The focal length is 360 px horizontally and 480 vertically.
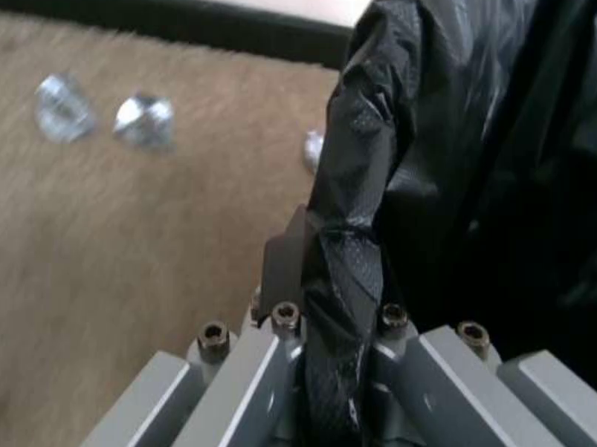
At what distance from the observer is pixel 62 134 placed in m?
0.352

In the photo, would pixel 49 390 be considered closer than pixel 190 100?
Yes

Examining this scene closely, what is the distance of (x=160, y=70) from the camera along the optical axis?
40.6cm

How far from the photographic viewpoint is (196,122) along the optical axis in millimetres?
405

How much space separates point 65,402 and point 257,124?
28.3 cm

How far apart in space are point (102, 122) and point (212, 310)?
186 millimetres

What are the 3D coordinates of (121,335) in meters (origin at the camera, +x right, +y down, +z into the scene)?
(-0.161, 0.077, 0.325)

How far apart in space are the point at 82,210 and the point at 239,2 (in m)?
0.235

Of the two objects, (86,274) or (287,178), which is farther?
(287,178)

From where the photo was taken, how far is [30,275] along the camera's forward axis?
313 millimetres

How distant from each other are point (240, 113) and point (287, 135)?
5.9 centimetres

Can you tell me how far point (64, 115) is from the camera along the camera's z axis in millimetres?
357

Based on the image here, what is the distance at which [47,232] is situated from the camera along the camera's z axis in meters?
0.327

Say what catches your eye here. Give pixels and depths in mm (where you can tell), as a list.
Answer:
- trash bag (492, 139)
- carpet (113, 213): 350 mm

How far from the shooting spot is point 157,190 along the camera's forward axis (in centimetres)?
37.0

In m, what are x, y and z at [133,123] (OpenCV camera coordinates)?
(-0.175, -0.079, 0.379)

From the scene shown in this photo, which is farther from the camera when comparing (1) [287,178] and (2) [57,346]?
(1) [287,178]

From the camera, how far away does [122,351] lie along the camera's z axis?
1.055 feet
